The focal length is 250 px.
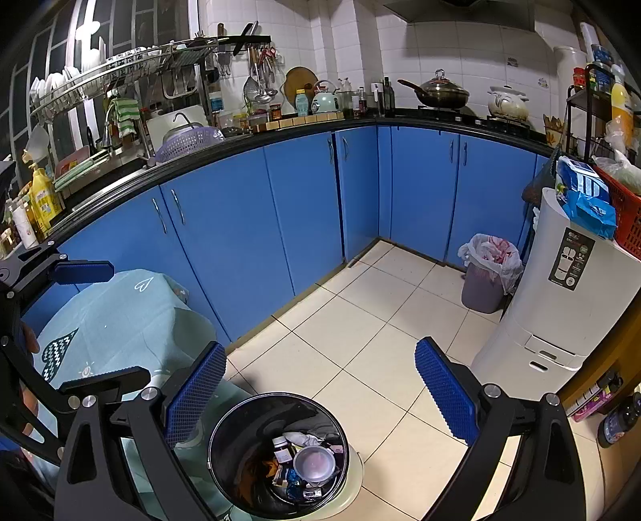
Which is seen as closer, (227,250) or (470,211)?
(227,250)

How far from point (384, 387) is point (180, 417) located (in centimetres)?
86.4

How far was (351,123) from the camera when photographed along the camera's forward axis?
977mm

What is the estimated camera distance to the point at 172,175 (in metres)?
0.57

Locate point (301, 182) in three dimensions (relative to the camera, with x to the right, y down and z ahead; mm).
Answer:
(-72, -357, 933)

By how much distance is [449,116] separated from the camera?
0.97 metres

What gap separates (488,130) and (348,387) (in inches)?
48.34

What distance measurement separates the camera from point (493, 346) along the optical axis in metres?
0.63

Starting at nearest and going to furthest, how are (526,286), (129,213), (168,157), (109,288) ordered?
1. (109,288)
2. (526,286)
3. (129,213)
4. (168,157)

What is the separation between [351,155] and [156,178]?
0.84m

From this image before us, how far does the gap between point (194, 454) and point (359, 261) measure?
126.5cm

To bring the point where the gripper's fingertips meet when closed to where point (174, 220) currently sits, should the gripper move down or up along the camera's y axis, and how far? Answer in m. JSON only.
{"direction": "up", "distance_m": 0.190}

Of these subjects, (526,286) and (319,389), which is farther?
(319,389)

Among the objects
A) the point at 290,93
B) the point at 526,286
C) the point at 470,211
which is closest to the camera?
the point at 526,286

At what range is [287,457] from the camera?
0.41 m

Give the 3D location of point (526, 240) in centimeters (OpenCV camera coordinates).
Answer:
(95.8, -14.8, 83.9)

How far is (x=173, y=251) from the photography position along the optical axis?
0.66 metres

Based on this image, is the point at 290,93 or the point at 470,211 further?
the point at 290,93

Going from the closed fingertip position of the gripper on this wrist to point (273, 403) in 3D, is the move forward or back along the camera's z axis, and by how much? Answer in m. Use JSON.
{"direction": "forward", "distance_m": 0.252}

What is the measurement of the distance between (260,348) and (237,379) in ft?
0.56

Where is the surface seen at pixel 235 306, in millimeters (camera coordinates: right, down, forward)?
(-332, 133, 922)

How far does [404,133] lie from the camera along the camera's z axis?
40.78 inches

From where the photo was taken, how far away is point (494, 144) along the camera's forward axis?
2.446 ft

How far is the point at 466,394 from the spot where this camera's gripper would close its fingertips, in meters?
0.08

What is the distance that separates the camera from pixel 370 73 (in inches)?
47.63

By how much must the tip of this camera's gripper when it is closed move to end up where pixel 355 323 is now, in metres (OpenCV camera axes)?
(0.157, 0.188, 0.929)

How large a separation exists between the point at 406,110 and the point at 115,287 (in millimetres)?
1822
